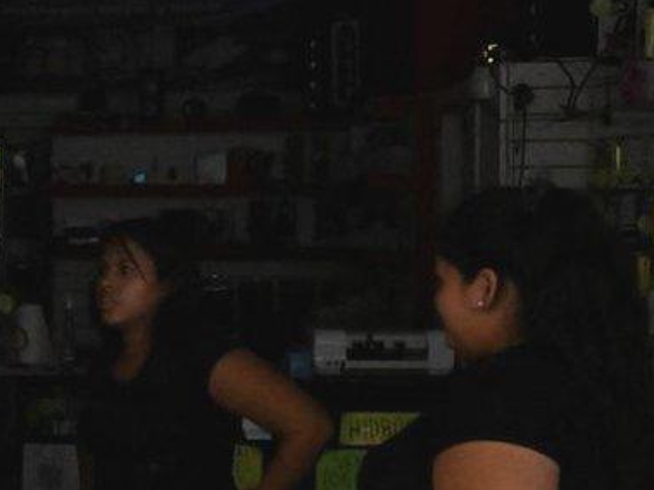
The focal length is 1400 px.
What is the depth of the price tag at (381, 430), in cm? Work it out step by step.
Edge pixels: (341, 418), (415, 418)
Actual size ≈ 31.4 cm
Size in the image = 415 - 341 = 74 px
Depth = focal length · actual size / size in the image = 1400 · 31.4 / 74 = 594.1 cm
